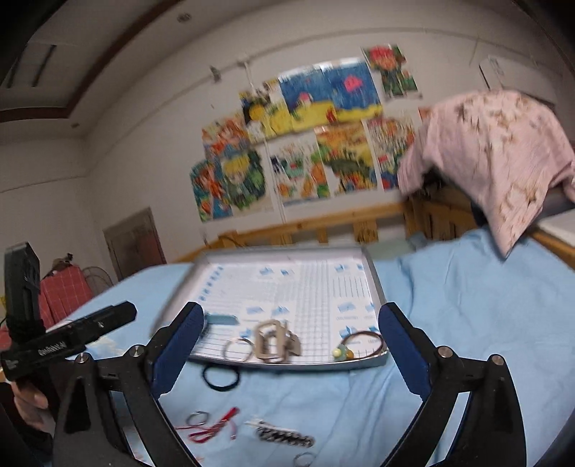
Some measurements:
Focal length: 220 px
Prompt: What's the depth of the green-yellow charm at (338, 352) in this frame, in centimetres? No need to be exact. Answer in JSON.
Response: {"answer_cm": 24}

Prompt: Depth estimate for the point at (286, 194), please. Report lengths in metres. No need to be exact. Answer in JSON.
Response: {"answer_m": 1.17}

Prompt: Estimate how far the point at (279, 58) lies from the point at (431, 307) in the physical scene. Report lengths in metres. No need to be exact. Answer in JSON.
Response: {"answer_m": 1.39}

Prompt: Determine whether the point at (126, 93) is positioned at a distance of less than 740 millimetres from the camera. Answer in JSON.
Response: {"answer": false}

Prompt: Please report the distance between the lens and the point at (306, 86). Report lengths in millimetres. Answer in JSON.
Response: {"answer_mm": 981}

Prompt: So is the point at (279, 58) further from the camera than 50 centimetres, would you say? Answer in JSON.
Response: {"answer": true}

